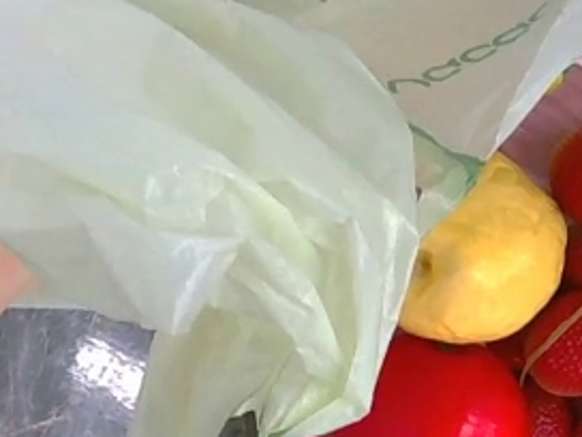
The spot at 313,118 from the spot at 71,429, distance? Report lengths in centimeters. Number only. 25.6
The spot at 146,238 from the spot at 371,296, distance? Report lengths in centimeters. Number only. 3.7
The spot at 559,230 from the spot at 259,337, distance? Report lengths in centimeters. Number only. 20.8
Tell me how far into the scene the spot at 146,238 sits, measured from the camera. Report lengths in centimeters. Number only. 13.3
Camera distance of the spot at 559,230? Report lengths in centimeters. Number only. 31.4
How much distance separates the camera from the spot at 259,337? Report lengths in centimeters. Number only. 13.4
